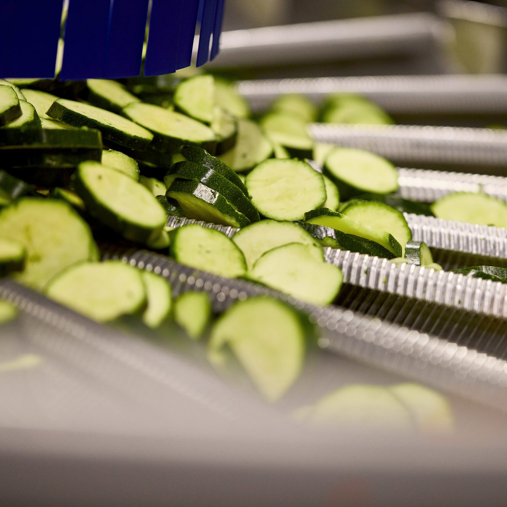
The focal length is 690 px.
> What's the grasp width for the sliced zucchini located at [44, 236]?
4.6 centimetres.
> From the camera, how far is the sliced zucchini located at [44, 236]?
31.7 centimetres.
